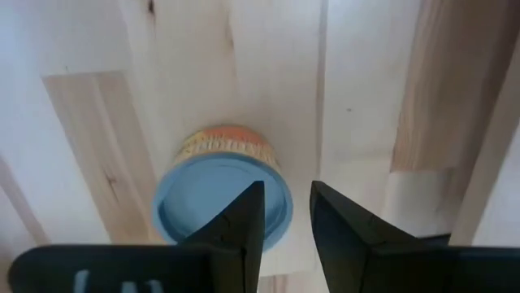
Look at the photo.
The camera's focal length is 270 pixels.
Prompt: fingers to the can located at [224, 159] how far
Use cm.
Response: Around 3.2 centimeters, I'd say.

